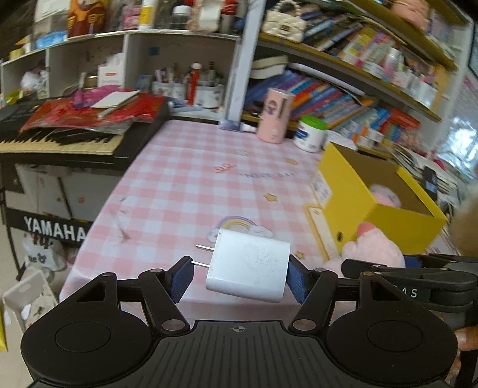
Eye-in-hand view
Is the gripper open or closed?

Can't tell clearly from this view

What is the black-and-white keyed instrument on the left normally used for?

Playing music

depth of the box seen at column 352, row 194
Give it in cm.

33.2

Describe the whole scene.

A gripper with black, rounded parts is in front of a table with a pink checked cover, and a white object is near its center. A yellow box sits on the right of the table, with a pink cup and a small container further back. Around the table are cluttered shelves of books and other items, and a keyboard with things piled on it.

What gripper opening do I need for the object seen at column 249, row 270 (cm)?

4.5

